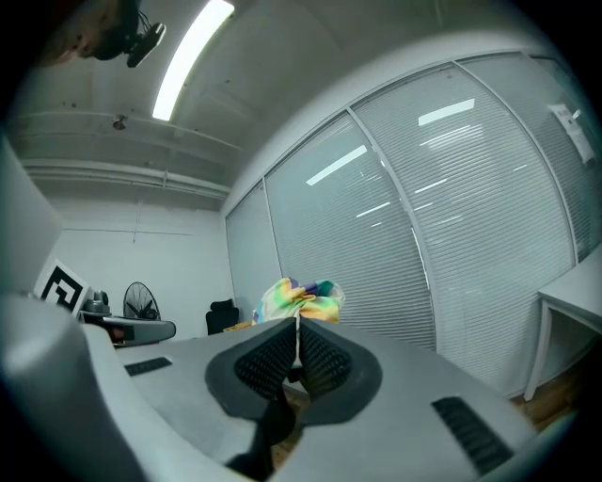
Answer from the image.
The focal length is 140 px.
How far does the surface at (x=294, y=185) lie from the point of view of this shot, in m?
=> 1.212 m
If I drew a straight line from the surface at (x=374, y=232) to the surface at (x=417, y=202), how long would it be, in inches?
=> 11.7 in
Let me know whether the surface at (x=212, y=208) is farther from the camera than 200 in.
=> no
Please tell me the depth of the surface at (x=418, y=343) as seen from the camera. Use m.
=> 0.569 m
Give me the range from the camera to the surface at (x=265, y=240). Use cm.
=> 144.5 cm
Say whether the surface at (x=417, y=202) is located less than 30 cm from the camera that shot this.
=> no
